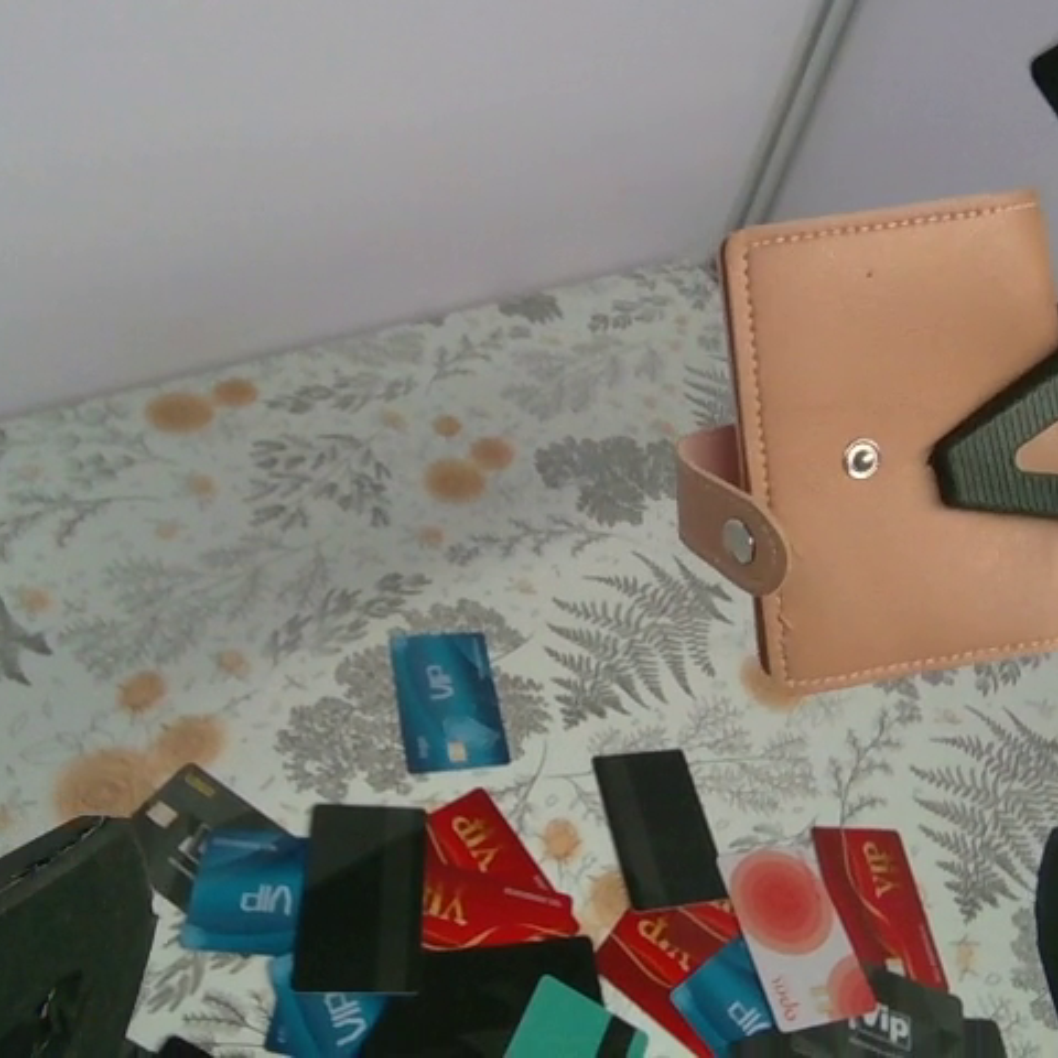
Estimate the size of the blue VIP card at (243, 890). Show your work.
Actual span ≈ 5.3 cm
Opposite edges: (238, 953), (249, 830)
Apparent span = √((249 - 238)² + (953 - 830)²) = 123 px
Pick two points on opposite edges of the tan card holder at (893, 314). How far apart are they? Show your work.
Actual span ≈ 10.2 cm
Opposite edges: (851, 213), (891, 677)
Apparent span = √((891 - 851)² + (677 - 213)²) = 466 px
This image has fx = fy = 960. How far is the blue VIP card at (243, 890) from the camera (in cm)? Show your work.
Depth = focal length × actual span / apparent span = 960 × 5.3 / 123 = 41.4 cm
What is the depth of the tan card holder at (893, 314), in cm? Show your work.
Depth = focal length × actual span / apparent span = 960 × 10.2 / 466 = 21.0 cm
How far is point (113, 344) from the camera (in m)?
0.59
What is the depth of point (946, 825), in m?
0.53
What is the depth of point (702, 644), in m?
0.58
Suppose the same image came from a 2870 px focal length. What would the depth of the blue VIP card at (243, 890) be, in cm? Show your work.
Depth = focal length × actual span / apparent span = 2870 × 5.3 / 123 = 123.7 cm
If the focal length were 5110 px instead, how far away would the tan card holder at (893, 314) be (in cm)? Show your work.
Depth = focal length × actual span / apparent span = 5110 × 10.2 / 466 = 111.8 cm
